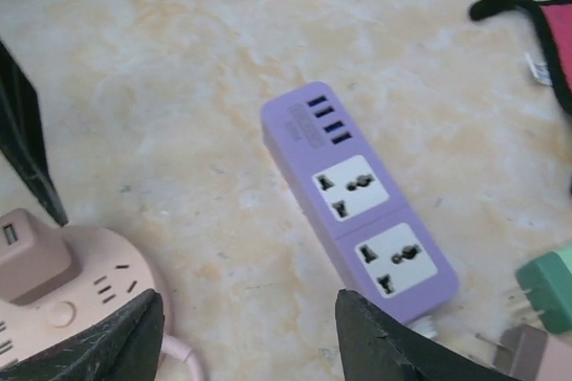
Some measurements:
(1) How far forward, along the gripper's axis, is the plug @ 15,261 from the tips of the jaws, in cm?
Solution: 5.1
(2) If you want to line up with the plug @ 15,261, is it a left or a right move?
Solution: left
